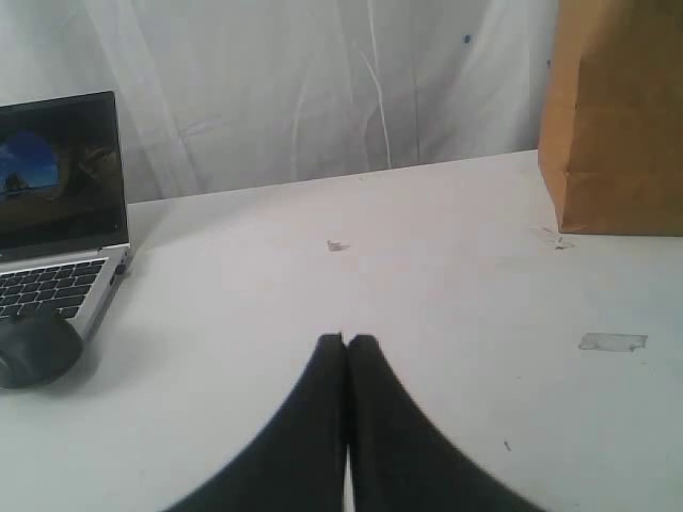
What's the depth to pixel 57,401?

0.440 m

What's nearer the camera in this picture, pixel 412,70 or pixel 446,206?

Pixel 446,206

Which one is less deep in the scene, pixel 264,394 or pixel 605,228?

Pixel 264,394

How far is pixel 44,491 from me, looking through this camera?

0.366 m

what is distance of pixel 151,411 to the camera

0.418 m

